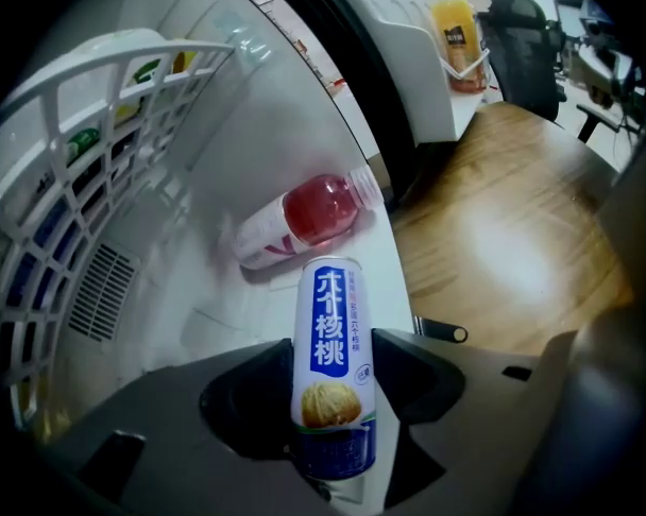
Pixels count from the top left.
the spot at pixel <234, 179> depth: 17.8 centimetres
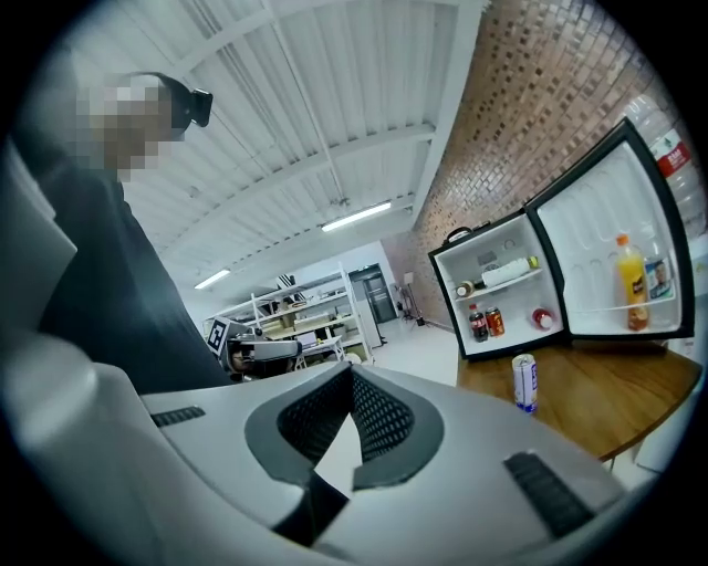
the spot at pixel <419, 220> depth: 309.1 centimetres
